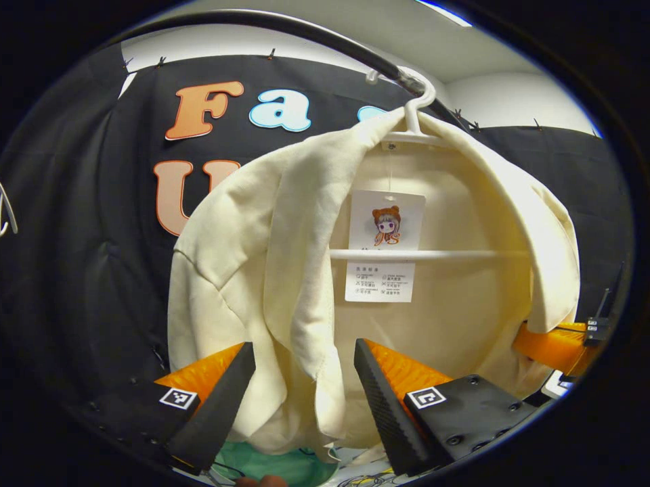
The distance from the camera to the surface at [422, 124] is 132 millimetres.
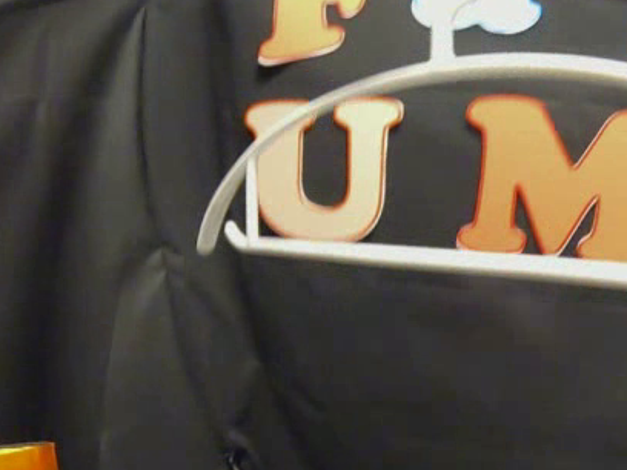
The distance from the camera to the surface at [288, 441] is 1172 millimetres.
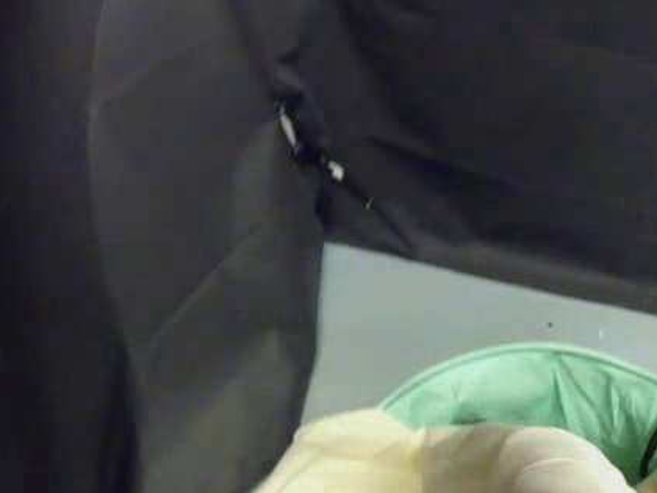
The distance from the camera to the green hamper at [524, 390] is 488 millimetres.
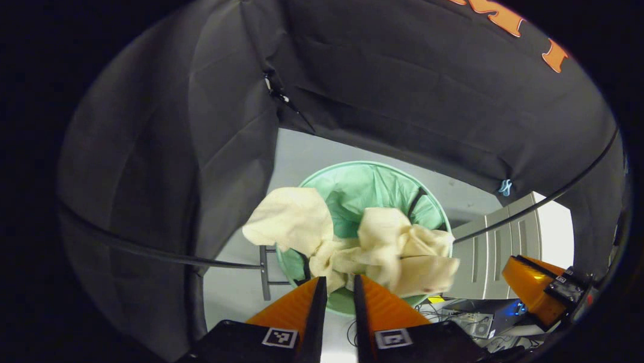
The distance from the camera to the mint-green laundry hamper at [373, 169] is 495 millimetres.
